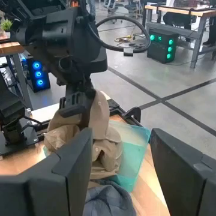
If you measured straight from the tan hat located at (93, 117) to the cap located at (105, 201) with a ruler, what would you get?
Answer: approx. 19 centimeters
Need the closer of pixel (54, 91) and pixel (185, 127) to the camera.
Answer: pixel (185, 127)
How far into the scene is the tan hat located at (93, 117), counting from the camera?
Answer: approx. 40 centimeters
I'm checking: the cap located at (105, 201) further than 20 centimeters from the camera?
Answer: yes
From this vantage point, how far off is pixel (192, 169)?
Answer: approx. 7 centimeters
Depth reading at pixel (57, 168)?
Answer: approx. 6 centimeters
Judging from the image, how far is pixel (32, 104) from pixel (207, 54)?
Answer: approx. 330 centimeters
